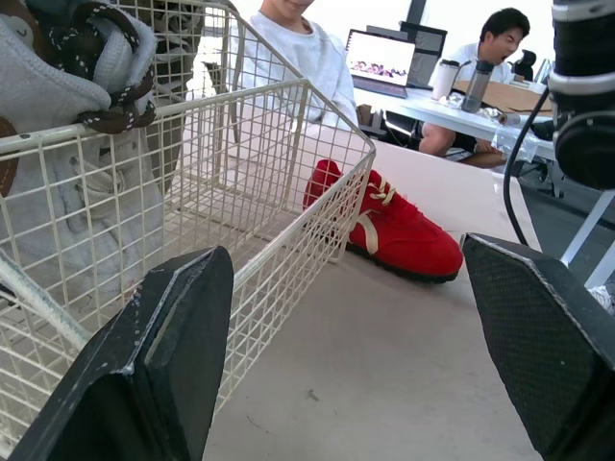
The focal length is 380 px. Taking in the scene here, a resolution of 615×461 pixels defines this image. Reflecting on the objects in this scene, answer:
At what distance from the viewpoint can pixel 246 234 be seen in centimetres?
36.2

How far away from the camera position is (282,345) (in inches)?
9.85

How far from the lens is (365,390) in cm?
22.7

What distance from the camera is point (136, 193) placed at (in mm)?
177

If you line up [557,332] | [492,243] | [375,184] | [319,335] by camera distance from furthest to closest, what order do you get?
[375,184] → [319,335] → [492,243] → [557,332]

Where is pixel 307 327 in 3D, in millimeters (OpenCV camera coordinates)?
(-3, 69, 269)

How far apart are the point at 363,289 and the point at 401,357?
0.252 ft

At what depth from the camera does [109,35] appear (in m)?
0.128

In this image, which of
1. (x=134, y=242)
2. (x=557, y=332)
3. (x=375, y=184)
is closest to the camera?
(x=557, y=332)

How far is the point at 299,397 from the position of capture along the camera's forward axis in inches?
8.53

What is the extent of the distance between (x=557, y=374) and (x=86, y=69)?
0.155m

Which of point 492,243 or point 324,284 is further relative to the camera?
point 324,284

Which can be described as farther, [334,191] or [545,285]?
[334,191]

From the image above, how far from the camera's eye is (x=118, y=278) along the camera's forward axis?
0.611 feet

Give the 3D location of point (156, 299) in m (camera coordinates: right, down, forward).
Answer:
(-0.027, 0.012, 0.065)

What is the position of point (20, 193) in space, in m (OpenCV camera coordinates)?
(-0.095, -0.012, 0.121)

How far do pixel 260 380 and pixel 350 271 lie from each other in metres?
0.146

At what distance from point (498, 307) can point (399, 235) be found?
0.264m

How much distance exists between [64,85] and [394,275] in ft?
0.959

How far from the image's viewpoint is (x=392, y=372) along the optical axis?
0.243 m

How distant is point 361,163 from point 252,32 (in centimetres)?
13.2

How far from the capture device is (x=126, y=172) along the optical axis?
0.165 metres

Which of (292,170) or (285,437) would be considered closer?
(285,437)
